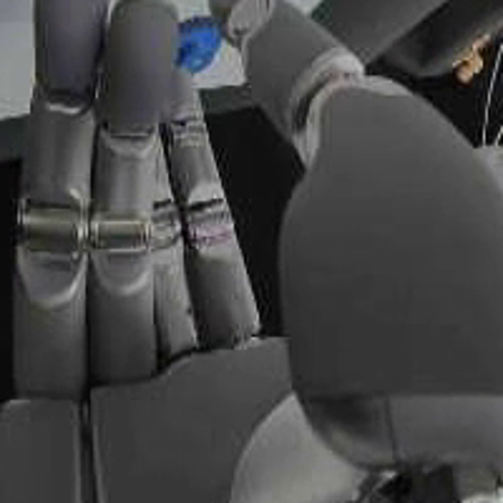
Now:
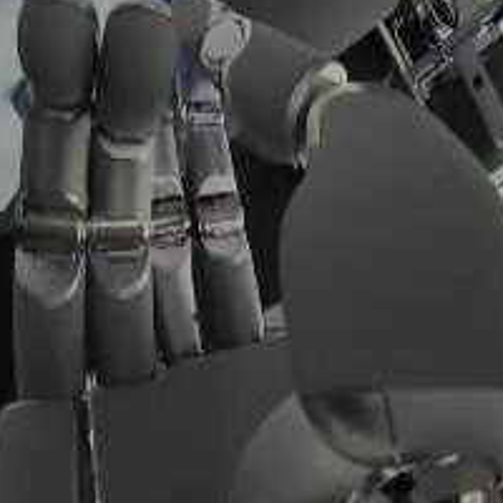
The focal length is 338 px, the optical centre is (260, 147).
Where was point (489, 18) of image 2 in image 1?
out of view
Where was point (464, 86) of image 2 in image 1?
out of view
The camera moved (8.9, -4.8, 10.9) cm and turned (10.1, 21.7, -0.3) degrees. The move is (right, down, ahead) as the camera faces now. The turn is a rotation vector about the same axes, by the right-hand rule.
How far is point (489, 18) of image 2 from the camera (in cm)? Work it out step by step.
Match in image 1: out of view, so can't triangulate
Depth ≈ 92.4 cm
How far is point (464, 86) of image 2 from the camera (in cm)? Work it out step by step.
Match in image 1: out of view, so can't triangulate
Depth ≈ 107.0 cm
